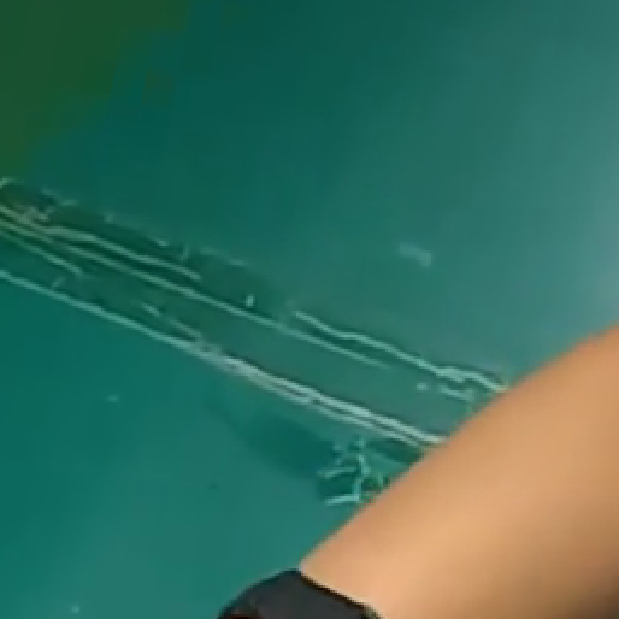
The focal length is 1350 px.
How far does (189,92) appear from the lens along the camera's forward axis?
2.839ft

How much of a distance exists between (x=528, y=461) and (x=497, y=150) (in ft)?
1.574

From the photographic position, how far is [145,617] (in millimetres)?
491

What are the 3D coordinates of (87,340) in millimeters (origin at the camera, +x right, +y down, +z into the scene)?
(-93, 13, 571)

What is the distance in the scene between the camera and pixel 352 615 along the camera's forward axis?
382mm

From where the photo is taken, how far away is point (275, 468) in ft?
1.724

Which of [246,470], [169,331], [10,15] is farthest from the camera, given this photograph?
[10,15]

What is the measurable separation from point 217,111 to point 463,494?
1.608 ft

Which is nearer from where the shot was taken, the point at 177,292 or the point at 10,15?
the point at 177,292

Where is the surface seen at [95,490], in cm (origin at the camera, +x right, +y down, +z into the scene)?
(-8.1, 6.8, 52.1)

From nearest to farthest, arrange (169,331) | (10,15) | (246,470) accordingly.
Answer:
(246,470) → (169,331) → (10,15)

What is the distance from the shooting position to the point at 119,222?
2.029ft

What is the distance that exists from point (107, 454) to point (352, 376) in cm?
10.4

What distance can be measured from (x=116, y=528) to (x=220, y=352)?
0.296 ft

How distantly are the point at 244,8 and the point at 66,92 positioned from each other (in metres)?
0.127

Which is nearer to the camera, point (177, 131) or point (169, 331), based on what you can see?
point (169, 331)

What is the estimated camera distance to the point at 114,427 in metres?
0.539

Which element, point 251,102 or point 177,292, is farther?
point 251,102

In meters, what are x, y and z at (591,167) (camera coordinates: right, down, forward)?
(0.184, -0.093, 0.873)

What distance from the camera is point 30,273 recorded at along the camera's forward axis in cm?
60.3

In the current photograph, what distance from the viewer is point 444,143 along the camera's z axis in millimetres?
874

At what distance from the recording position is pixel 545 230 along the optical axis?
2.956 feet

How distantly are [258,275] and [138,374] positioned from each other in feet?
0.246
